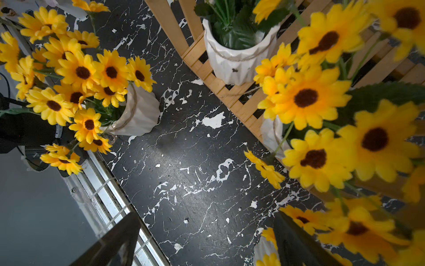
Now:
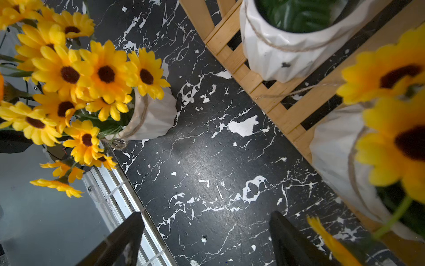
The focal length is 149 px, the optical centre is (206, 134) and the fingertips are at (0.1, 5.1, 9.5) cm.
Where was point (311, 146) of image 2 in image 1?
[260, 128]
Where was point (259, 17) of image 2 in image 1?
[213, 39]
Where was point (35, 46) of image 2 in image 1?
[56, 52]
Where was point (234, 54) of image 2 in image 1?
[203, 66]
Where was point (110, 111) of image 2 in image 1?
[111, 100]
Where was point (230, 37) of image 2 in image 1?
[200, 54]
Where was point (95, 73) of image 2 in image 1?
[104, 70]
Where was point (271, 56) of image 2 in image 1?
[225, 64]
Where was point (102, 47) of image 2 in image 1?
[110, 53]
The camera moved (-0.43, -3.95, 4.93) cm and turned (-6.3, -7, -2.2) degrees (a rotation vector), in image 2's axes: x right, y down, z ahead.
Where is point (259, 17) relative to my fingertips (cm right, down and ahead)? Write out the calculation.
Same point in image 1: (213, 39)
Lens distortion: small
With the camera's turn undone = (213, 39) rotated by (6.3, 7, 2.2) degrees = (237, 13)
Shift in x = 237 - 259 = -22 px
Pixels from centre = 237 - 206 = 31 px
Depth = (focal length * move right - pixels from centre * move ahead) / shift = (149 * (-0.43) - 31 * 4.93) / (-22) = (-64.07 - 152.83) / (-22) = -216.9 / (-22) = 9.9 cm
Right of the camera: about 3.5 cm
Down from the camera: about -7.3 cm
From the fingertips = (right, down, depth) - fingertips = (3.5, -7.3, 9.9) - (0.1, 5.1, 9.5) = (3.4, -12.4, 0.4) cm
Between the fingers? no
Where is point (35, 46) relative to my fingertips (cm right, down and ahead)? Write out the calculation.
Same point in image 1: (56, 52)
Lens distortion: small
With the camera's turn undone = (56, 52) rotated by (6.3, 7, 2.2) degrees = (84, 34)
Shift in x = 84 - 35 = 49 px
Pixels from centre = 84 - 206 = -122 px
Depth = (focal length * move right - pixels from centre * move ahead) / shift = (149 * (-0.43) - (-122) * 4.93) / 49 = (-64.07 - (-601.46)) / 49 = 537.39 / 49 = 11.0 cm
Right of the camera: about -12.7 cm
Down from the camera: about -6.1 cm
From the fingertips = (right, down, depth) - fingertips = (-12.7, -6.1, 11.0) - (0.1, 5.1, 9.5) = (-12.8, -11.2, 1.5) cm
Between the fingers? no
